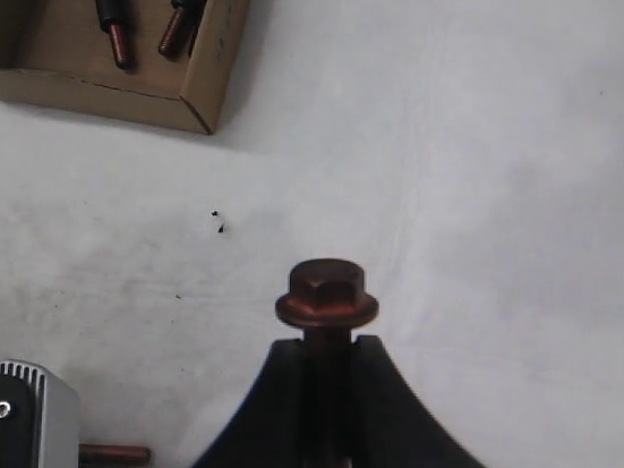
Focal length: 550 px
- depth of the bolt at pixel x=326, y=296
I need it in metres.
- I'd say 0.094 metres.
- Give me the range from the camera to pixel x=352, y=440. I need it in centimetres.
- The camera is 10.0 centimetres from pixel x=352, y=440.
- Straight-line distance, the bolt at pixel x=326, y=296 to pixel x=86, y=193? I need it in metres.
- Around 0.275 metres.
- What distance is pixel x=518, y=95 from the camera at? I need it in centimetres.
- Depth: 31.4 centimetres.
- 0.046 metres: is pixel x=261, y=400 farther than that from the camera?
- Yes
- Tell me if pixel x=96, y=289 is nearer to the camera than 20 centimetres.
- No
